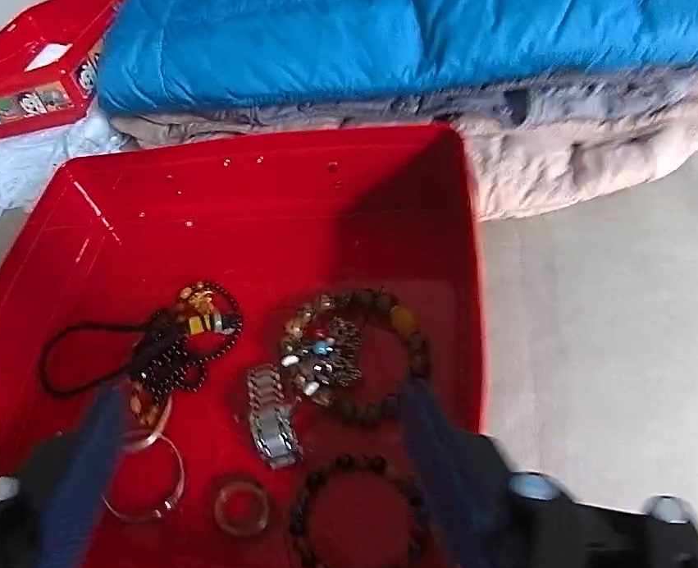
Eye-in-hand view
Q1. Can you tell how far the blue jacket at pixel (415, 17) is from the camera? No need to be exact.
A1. 28 cm

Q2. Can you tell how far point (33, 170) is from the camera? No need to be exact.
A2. 37 cm

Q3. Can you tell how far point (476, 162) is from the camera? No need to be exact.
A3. 28 cm

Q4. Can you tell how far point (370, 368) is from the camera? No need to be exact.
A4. 25 cm

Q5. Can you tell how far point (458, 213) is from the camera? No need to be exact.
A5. 25 cm

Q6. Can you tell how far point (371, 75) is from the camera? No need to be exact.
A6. 29 cm

